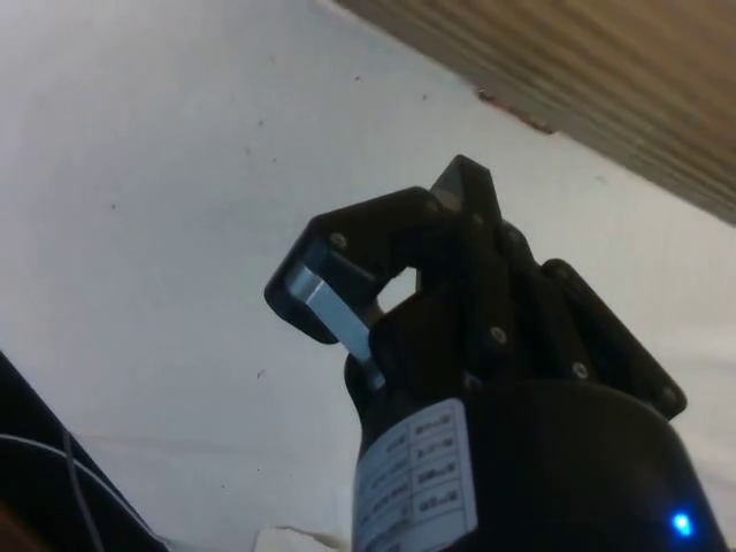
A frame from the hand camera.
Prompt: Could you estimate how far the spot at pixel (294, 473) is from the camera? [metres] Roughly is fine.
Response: 0.77 m.

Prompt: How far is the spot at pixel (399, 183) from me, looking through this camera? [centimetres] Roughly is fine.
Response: It's about 50 cm away.

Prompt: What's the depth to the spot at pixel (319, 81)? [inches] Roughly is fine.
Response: I'd say 17 in.

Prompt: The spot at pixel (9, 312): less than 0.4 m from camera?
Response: no

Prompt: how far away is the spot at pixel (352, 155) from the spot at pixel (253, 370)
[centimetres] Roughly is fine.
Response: Straight line: 26 cm.

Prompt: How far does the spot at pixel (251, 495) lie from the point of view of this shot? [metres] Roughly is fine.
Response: The spot at pixel (251, 495) sits about 0.81 m away.

